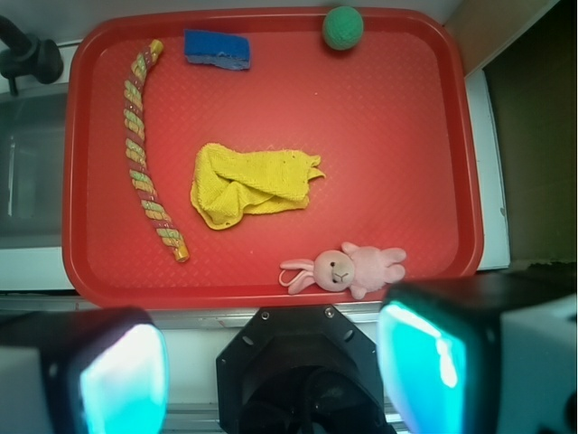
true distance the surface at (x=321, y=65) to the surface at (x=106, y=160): 238 mm
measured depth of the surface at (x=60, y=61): 288 mm
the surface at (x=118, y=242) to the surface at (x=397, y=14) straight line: 367 mm
